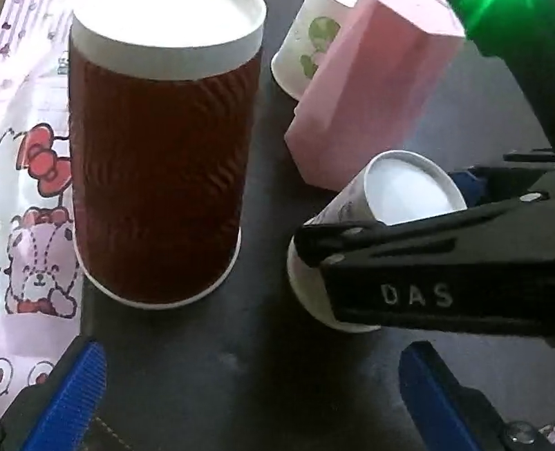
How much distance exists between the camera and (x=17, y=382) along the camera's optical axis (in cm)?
15.3

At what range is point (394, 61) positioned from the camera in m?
0.17

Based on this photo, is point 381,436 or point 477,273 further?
point 381,436

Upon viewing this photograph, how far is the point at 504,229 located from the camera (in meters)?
0.09

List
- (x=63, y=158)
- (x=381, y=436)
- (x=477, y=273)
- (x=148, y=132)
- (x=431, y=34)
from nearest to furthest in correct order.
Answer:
(x=477, y=273)
(x=148, y=132)
(x=431, y=34)
(x=381, y=436)
(x=63, y=158)

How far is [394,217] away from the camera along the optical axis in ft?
0.56

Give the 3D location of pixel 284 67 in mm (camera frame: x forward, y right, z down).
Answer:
(282, 6, -110)

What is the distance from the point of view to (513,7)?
71 mm

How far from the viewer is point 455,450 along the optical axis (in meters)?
0.08

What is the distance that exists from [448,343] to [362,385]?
0.06 metres

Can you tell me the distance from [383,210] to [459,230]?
63 mm

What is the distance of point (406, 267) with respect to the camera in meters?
0.11

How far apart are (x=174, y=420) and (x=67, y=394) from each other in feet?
0.29

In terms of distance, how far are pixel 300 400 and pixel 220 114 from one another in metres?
0.13

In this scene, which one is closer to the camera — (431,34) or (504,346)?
(431,34)

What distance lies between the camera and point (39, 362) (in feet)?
0.53

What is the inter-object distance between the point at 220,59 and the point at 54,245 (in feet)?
0.47

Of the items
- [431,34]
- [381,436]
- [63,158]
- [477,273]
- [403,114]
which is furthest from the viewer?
[63,158]

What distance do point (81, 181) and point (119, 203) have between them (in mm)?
18

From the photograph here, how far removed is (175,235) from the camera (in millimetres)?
156

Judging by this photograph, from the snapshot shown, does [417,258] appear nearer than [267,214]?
Yes

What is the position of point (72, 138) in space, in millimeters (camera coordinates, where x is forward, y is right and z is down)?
(132, -70, -30)

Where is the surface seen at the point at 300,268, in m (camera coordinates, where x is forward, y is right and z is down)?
(0.202, 0.011, 0.020)
